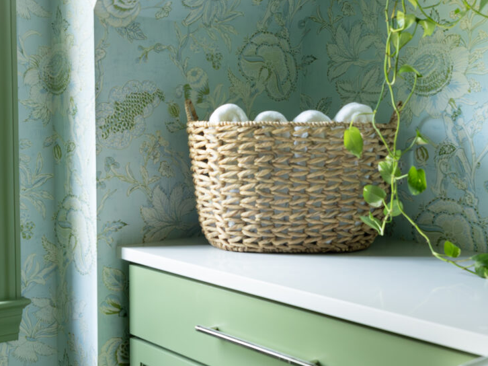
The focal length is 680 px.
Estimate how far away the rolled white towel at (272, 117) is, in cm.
143.7
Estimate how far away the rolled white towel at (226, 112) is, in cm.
144.0
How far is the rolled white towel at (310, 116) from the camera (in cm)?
141.5
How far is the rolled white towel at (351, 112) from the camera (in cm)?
140.8
